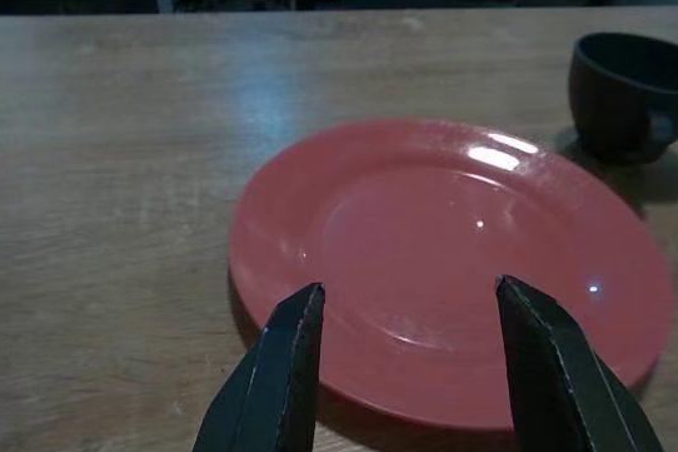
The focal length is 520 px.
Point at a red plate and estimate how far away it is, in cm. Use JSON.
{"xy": [403, 214], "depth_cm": 28.3}
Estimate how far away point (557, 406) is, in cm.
7.5
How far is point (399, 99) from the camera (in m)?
0.404
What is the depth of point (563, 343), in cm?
8.1
